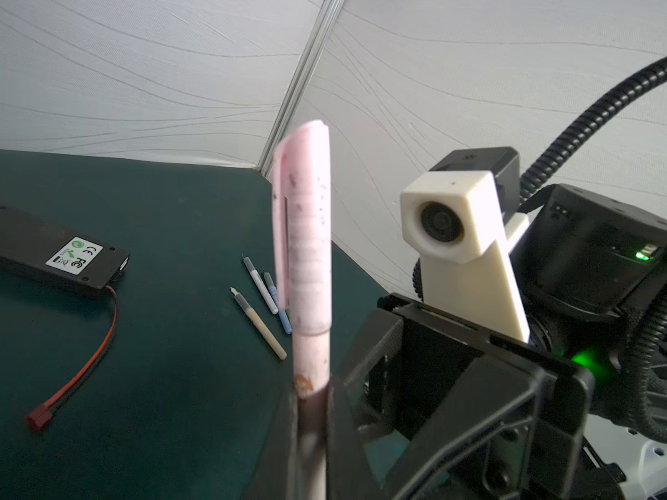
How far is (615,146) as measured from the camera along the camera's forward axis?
499 millimetres

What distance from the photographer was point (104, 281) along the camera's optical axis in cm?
28.4

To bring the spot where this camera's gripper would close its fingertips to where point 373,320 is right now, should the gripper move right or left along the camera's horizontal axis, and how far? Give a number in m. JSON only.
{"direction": "right", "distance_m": 0.032}

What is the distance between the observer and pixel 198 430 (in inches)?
10.23

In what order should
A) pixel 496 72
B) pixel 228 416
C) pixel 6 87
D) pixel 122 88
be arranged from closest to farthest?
pixel 228 416
pixel 6 87
pixel 122 88
pixel 496 72

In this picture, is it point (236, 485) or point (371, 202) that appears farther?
point (371, 202)

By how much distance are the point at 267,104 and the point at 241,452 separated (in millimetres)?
713

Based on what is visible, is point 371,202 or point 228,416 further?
point 371,202

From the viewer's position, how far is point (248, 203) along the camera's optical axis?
2.084 ft

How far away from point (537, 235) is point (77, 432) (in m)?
0.36

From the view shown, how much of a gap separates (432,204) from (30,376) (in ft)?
1.10

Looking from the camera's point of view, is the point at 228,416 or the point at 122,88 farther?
the point at 122,88

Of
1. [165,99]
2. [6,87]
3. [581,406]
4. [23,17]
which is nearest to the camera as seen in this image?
[581,406]

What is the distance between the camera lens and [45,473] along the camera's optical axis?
0.611ft

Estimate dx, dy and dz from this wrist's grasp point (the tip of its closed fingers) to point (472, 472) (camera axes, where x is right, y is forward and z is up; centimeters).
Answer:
(6.6, 2.9, -3.7)

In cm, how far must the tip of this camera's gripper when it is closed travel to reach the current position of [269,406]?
25.8

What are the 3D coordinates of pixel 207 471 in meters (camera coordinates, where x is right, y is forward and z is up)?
(-0.112, 0.243, -0.182)

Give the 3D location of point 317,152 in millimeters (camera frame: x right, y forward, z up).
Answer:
(-4, 72, 24)

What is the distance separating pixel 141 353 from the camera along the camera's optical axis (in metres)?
0.28

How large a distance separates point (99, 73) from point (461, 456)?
61.6 centimetres

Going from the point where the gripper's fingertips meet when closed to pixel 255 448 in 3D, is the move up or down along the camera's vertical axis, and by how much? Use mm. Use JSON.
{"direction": "down", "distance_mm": 136}

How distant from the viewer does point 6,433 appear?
0.19 meters

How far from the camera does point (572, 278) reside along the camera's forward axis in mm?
173

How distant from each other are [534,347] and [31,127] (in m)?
0.65

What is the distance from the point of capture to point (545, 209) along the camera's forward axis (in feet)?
0.59

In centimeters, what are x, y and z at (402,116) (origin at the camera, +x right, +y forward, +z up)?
(15.2, 64.6, 28.6)

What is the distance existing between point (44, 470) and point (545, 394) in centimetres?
31.5
